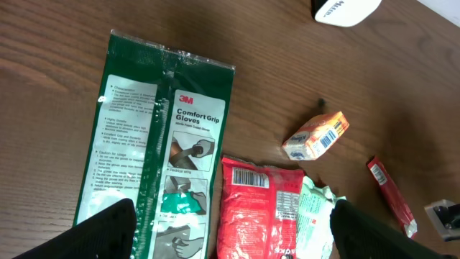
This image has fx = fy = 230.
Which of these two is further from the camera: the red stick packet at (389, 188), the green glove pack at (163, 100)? Of the pair the red stick packet at (389, 188) and the green glove pack at (163, 100), the one farther out is the red stick packet.
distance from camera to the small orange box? The distance from the camera to the small orange box is 11.0 inches.
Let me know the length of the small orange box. Based on the photo, the length of the small orange box is estimated at 3.4 inches.
